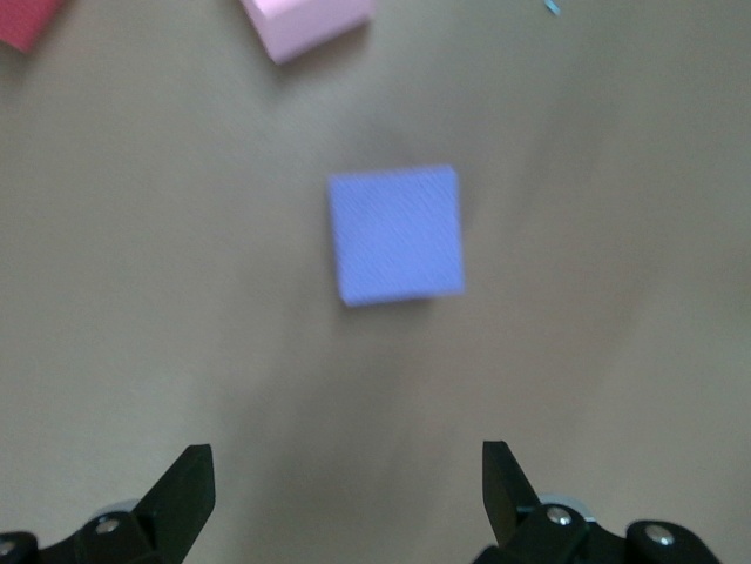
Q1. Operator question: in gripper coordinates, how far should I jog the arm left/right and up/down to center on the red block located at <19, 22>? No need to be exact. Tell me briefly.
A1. The gripper should go 16cm to the left and 18cm up.

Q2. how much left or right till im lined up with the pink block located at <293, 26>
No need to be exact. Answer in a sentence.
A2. The off-center distance of the pink block located at <293, 26> from the gripper centerline is 3cm to the left.

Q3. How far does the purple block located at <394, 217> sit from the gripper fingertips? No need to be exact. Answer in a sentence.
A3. The gap between the jaw tips and the purple block located at <394, 217> is about 11cm.

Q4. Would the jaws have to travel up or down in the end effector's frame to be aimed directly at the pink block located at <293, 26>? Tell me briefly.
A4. It's up in the gripper's frame.

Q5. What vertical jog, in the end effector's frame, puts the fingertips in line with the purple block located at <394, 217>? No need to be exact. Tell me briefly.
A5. Shift 8cm up.

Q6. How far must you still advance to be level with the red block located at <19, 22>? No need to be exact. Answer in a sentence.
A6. The fingertips would draw even with the red block located at <19, 22> after a forward move of 8cm.

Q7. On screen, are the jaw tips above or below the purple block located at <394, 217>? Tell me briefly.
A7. The jaw tips appear below the purple block located at <394, 217> in the image.

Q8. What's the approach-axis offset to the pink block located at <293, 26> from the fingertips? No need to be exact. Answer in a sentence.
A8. The gripper's remaining advance to be level with the pink block located at <293, 26> is 7cm.

